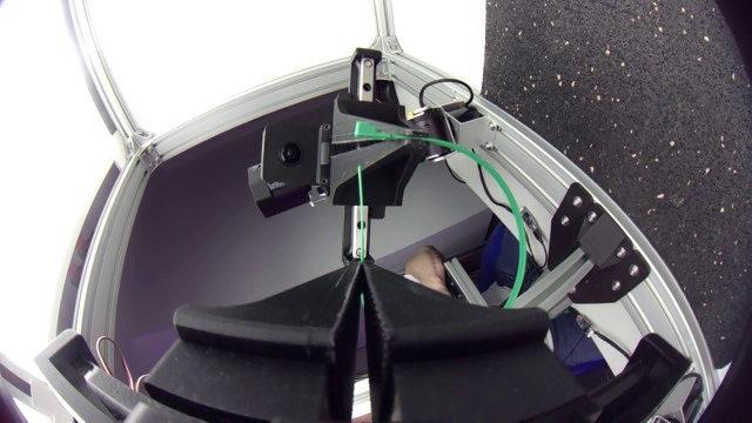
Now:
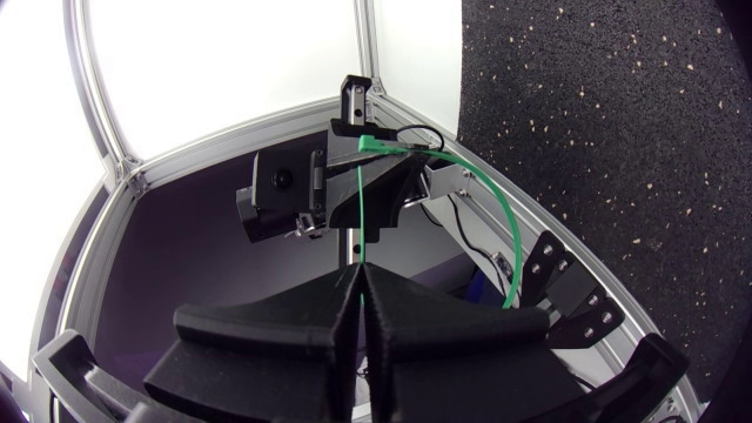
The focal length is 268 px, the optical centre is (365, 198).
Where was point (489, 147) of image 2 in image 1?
[515, 101]
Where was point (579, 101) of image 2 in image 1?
[605, 59]
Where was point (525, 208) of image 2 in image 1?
[554, 160]
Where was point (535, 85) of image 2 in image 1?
[561, 41]
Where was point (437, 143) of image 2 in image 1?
[462, 98]
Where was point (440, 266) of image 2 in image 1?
[454, 226]
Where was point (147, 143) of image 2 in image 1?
[157, 116]
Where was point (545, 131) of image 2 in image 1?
[572, 85]
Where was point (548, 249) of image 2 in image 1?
[577, 201]
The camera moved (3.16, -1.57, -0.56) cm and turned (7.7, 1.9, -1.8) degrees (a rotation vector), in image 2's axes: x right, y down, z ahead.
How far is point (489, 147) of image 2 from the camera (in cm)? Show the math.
Match in image 1: (515, 101)
Lens distortion: too large to triangulate
Depth: about 36.7 cm
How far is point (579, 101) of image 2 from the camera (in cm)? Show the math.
Match in image 1: (605, 59)
Lens distortion: too large to triangulate
Depth: about 19.5 cm
